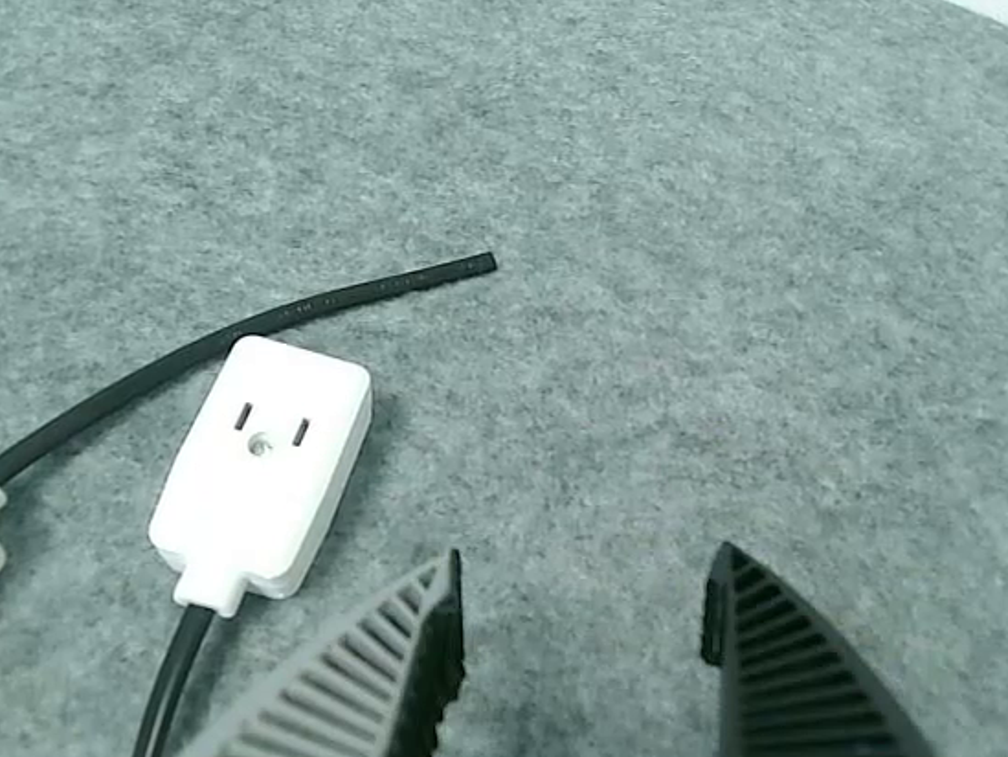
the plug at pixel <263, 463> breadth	1.2 inches.
